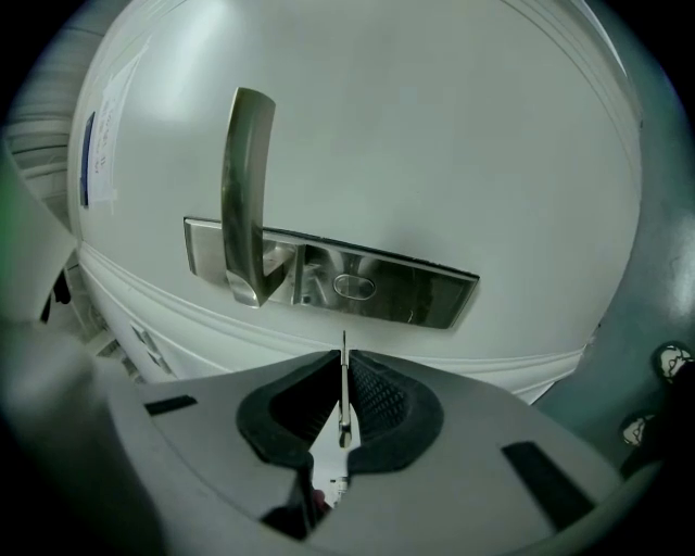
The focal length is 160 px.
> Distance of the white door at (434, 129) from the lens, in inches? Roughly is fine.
~4 in
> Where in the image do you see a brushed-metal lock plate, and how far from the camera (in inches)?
(419, 293), 6 in
